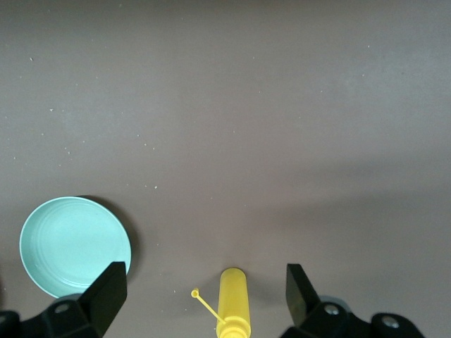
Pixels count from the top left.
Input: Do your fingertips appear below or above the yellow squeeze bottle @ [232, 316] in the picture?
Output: Above.
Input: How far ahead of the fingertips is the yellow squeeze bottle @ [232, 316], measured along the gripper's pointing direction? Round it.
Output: About 0.19 m.
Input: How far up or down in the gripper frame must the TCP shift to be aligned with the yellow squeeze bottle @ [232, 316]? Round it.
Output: 0.17 m down.
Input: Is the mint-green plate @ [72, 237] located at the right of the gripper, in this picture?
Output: No.
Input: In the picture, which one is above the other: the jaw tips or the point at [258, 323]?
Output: The jaw tips.
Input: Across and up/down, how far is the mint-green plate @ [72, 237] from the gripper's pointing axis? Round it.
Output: 0.27 m left; 0.10 m down.
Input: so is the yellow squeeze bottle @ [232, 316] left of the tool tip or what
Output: No.
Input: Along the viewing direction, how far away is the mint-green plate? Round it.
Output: About 0.50 m.
